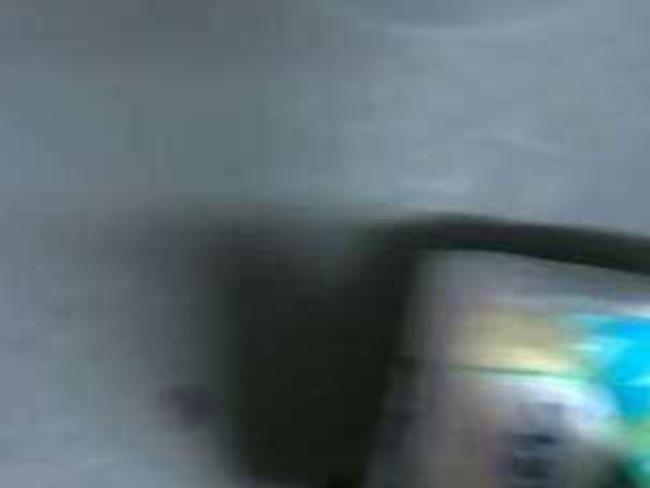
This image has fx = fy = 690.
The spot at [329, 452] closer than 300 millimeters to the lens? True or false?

true

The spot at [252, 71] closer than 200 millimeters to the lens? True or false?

true

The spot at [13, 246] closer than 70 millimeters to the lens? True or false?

false

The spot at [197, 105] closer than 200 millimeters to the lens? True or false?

true

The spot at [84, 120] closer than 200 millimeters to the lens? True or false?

true

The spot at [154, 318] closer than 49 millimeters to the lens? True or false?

false

